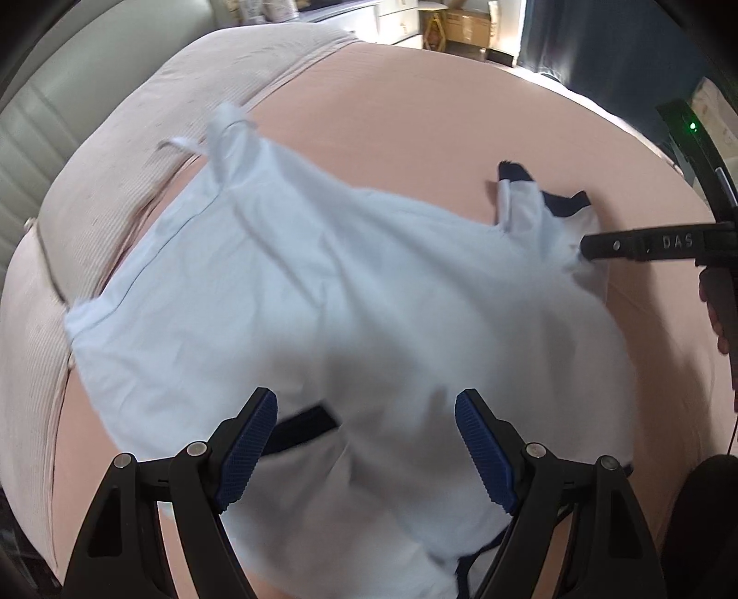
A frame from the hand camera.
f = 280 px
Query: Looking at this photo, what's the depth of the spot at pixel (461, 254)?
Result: The camera is 18.3 cm from the spot at pixel (461, 254).
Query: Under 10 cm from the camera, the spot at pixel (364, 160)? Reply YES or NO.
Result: NO
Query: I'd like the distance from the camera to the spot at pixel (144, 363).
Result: 19.7 cm.
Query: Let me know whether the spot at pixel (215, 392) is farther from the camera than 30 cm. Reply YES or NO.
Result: NO
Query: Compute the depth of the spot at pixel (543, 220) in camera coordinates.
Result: The depth is 18.0 cm.
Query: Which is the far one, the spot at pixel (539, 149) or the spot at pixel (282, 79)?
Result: The spot at pixel (282, 79) is the more distant one.
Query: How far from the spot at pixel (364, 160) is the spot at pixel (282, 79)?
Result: ~25.3 cm
